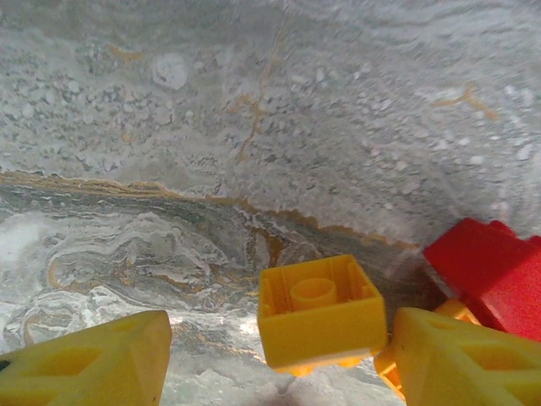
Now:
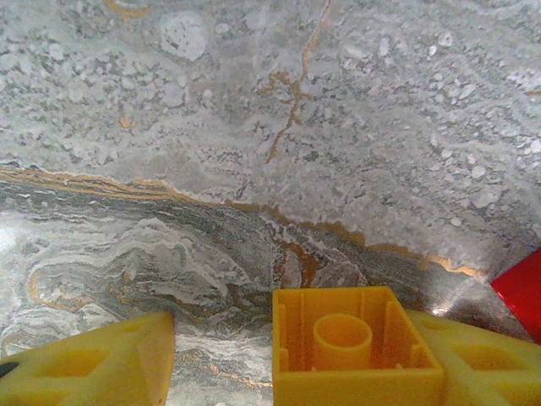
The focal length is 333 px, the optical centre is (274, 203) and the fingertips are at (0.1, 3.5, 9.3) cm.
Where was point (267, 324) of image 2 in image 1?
[244, 297]
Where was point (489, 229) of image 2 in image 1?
[414, 211]
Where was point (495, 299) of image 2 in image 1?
[427, 268]
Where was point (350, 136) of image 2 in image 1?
[299, 142]
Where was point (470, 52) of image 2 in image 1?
[384, 76]
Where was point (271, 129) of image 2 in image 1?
[239, 139]
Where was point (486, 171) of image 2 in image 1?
[407, 165]
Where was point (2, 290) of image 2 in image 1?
[25, 277]
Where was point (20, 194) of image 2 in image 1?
[43, 197]
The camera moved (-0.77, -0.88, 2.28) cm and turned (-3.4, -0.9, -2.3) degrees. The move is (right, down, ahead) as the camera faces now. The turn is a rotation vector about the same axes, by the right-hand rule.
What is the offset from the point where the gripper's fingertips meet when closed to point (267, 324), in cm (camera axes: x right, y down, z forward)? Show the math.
In image 1: (244, 297)
Lens distortion: small
Without the rotation = (244, 297) rotated by (3.4, 0.9, 2.3) degrees = (246, 275)
Shift in y = 275 - 324 = -49 px
Pixels from centre = 275 - 203 = 72 px
Depth = (focal length * move down - pixels from centre * move ahead) / shift = (333 * (-0.88) - 72 * 2.28) / (-49) = (-293.04 - 164.16) / (-49) = -457.2 / (-49) = 9.3 cm
Right of the camera = (x - centre x) * depth / focal length = (267 - 274) * 9.3 / 333 = -0.2 cm
Down from the camera = (y - centre y) * depth / focal length = (324 - 203) * 9.3 / 333 = 3.4 cm
From the fingertips = (right, down, depth) - fingertips = (-0.2, 3.4, 9.3) - (0.1, 3.5, 9.3) = (-0.3, -0.1, 0.0) cm
Between the fingers? yes
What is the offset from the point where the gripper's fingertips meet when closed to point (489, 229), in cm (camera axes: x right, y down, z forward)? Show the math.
In image 1: (414, 211)
Lens distortion: small
Without the rotation = (414, 211) rotated by (3.4, 0.9, 2.3) degrees = (420, 197)
Shift in x = 420 - 489 = -69 px
Pixels from centre = 420 - 274 = 146 px
Depth = (focal length * move right - pixels from centre * move ahead) / shift = (333 * (-0.77) - 146 * 2.28) / (-69) = (-256.41 - 332.88) / (-69) = -589.29 / (-69) = 8.5 cm
Right of the camera = (x - centre x) * depth / focal length = (489 - 274) * 8.5 / 333 = 5.5 cm
Down from the camera = (y - centre y) * depth / focal length = (229 - 203) * 8.5 / 333 = 0.7 cm
From the fingertips = (right, down, depth) - fingertips = (5.5, 0.7, 8.5) - (0.1, 3.5, 9.3) = (5.4, -2.8, -0.8) cm
Between the fingers? no
